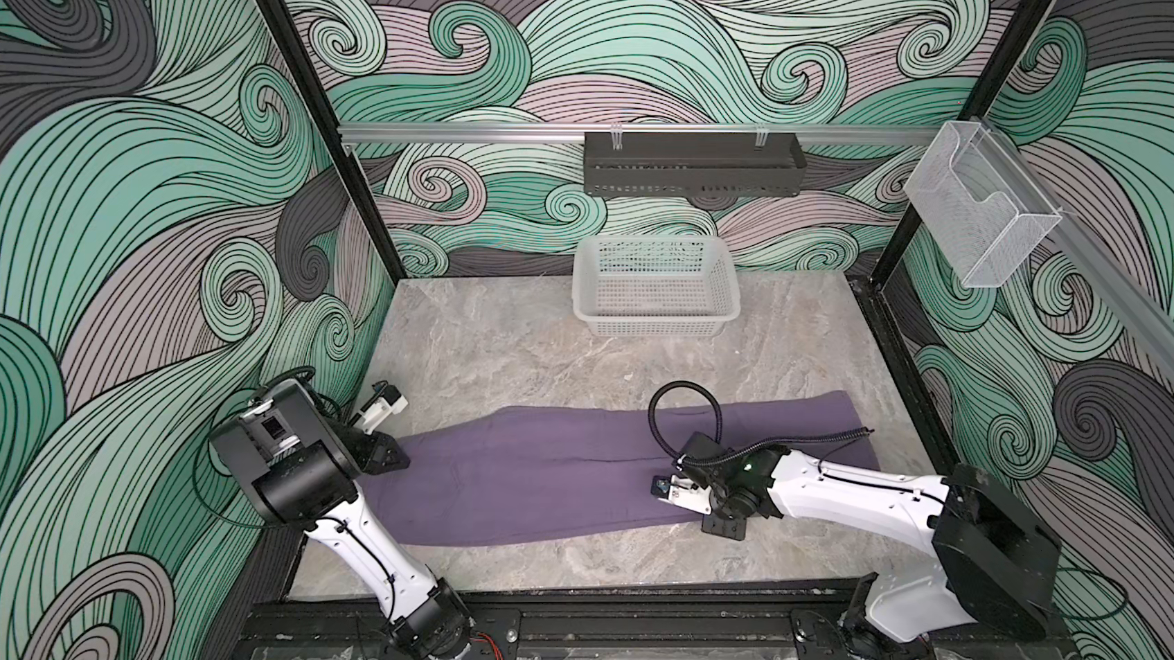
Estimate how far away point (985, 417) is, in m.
0.931
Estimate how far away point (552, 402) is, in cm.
101.6
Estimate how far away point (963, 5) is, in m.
0.818
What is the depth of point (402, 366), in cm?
107.7
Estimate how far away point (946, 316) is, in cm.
104.3
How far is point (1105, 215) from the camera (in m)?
0.704
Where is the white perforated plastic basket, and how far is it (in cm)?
(621, 285), 121.9 cm
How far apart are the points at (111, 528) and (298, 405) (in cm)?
26.5
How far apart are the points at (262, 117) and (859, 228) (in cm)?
119.5
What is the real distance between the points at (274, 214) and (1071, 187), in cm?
125.4
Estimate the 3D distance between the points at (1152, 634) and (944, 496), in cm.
48.9
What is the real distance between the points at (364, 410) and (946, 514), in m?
0.821
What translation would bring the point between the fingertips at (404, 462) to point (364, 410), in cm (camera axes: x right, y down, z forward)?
-3.5, -10.9, -7.3
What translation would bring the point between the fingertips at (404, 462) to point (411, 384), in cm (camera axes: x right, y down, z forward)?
-3.7, -12.7, 12.4
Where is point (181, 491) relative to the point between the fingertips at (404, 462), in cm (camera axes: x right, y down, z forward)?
-18.3, -3.6, -25.8
